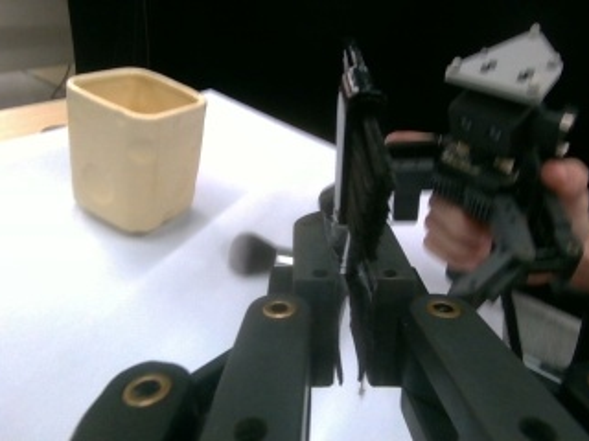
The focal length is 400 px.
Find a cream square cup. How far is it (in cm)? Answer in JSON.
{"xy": [161, 146], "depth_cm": 29.0}
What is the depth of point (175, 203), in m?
0.34
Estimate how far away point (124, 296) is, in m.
0.28
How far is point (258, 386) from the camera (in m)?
0.06
